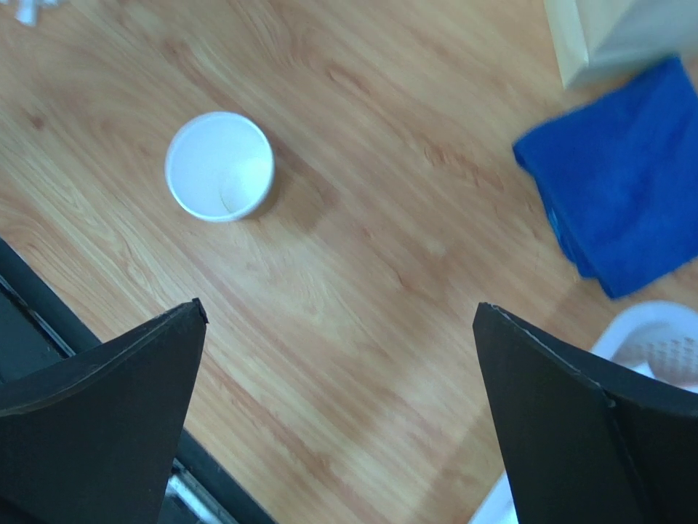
Prompt: Now find how far the blue cloth @ 634,208 is from the white basket @ 683,341.
[1] 23.0 cm
[2] 12.1 cm
Response: 2

Prompt: Checking: how far is the point at 123,407 from the point at 539,100?
[1] 22.7 cm
[2] 91.5 cm
[3] 183.6 cm
[4] 45.6 cm
Response: 4

Prompt: Quick one: the white basket @ 683,341 or the blue cloth @ 634,208, which is farther out from the camera?
[1] the blue cloth
[2] the white basket
Response: 1

Prompt: How far back from the lens is the point at 365,401?
[1] 62.9 cm
[2] 31.2 cm
[3] 44.3 cm
[4] 89.4 cm
Response: 3

Prompt: Guess how far the point at 597,469 is from the lens.
[1] 7.9 cm
[2] 2.0 cm
[3] 4.0 cm
[4] 15.7 cm
Response: 1

Prompt: Distance between the point at 619,263 and the point at 191,377 please
[1] 68.7 cm
[2] 38.7 cm
Response: 2

Prompt: For this image, determine the depth of the point at 123,241.
[1] 205.0 cm
[2] 125.9 cm
[3] 77.3 cm
[4] 47.4 cm
Response: 4

Prompt: Camera-wise, the point at 539,100 or the point at 123,407, which is closer?
[1] the point at 123,407
[2] the point at 539,100
Response: 1

